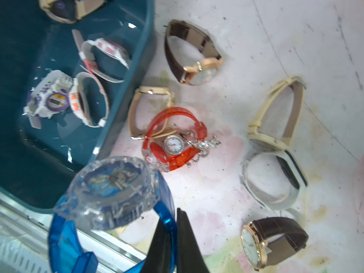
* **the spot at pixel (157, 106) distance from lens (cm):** 20
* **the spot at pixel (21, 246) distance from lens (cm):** 22
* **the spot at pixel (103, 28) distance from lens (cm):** 19
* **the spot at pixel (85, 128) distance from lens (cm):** 20
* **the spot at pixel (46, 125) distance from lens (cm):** 20
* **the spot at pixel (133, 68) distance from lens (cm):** 13
